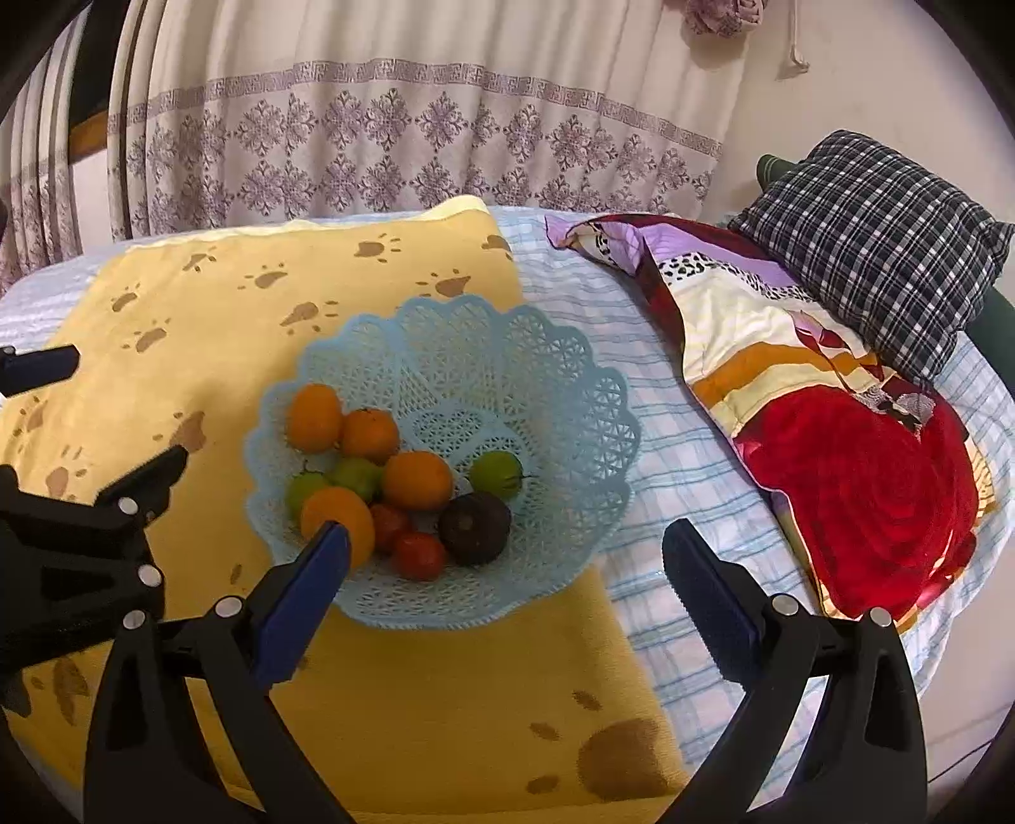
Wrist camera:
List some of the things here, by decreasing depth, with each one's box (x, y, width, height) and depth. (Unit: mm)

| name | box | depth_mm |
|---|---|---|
| light blue plastic basket | [245, 296, 395, 333] | 278 |
| orange fruit | [341, 409, 59, 56] | 220 |
| green fruit | [469, 450, 55, 50] | 209 |
| orange fruit | [285, 384, 58, 69] | 202 |
| green fruit | [327, 458, 57, 46] | 201 |
| orange fruit | [382, 451, 72, 60] | 195 |
| red tomato | [370, 503, 42, 52] | 186 |
| dark purple fruit | [438, 492, 73, 74] | 184 |
| green fruit | [285, 472, 44, 50] | 178 |
| red tomato | [394, 532, 53, 49] | 172 |
| orange fruit | [299, 487, 76, 83] | 162 |

